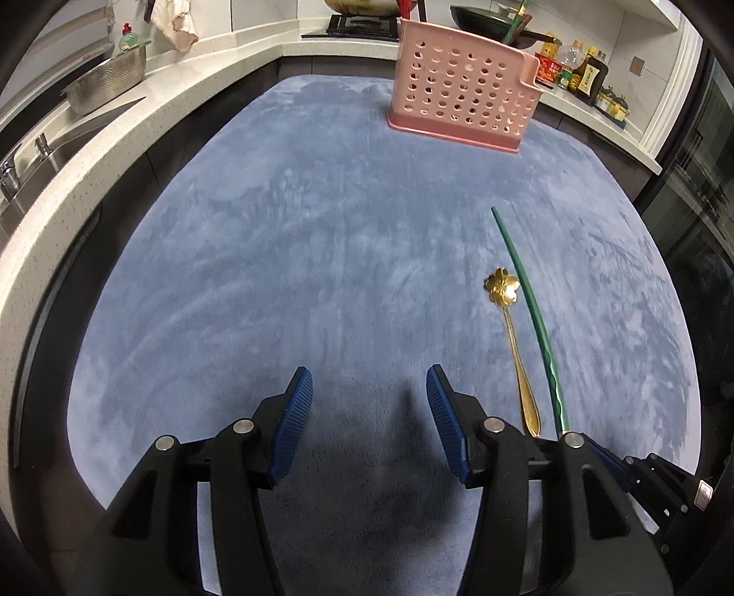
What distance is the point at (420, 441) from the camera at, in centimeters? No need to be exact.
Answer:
14
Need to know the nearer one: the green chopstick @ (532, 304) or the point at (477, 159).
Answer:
green chopstick @ (532, 304)
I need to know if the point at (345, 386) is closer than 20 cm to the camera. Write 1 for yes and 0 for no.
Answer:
1
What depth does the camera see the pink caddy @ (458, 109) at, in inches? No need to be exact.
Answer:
11
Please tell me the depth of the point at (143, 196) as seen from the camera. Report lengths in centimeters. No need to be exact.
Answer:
26
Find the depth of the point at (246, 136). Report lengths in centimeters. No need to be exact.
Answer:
28
